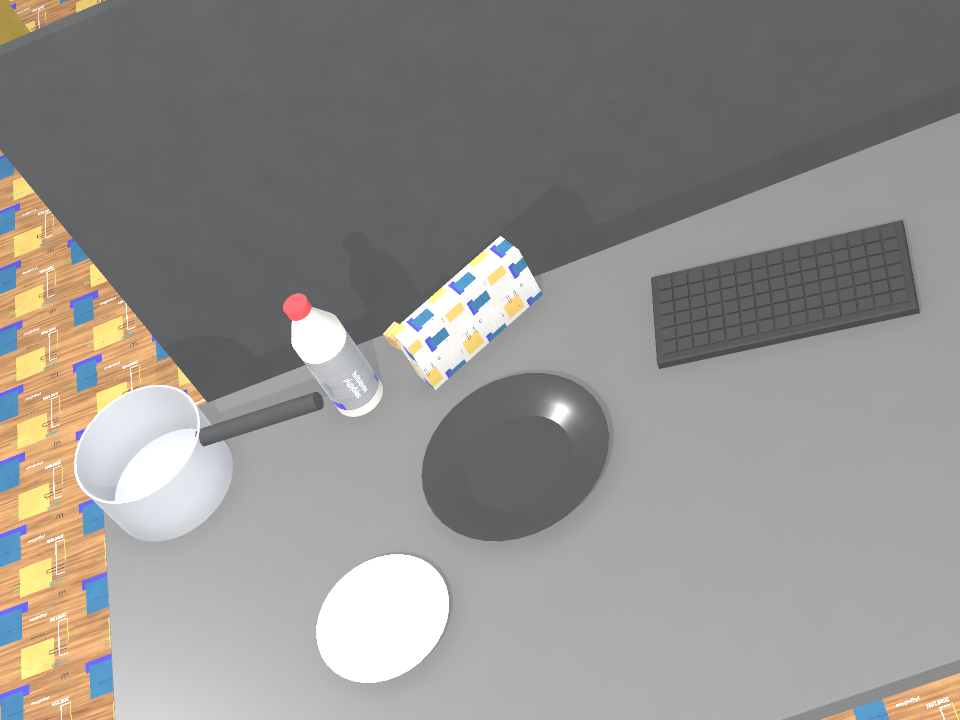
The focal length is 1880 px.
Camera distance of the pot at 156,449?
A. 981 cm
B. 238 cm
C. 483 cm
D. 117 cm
B
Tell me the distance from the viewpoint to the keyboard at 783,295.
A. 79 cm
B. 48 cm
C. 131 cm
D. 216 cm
D
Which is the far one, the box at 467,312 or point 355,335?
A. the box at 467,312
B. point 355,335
B
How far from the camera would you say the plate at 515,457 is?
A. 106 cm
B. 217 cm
B
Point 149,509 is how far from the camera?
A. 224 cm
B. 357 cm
A
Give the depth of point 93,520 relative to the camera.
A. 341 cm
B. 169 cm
A
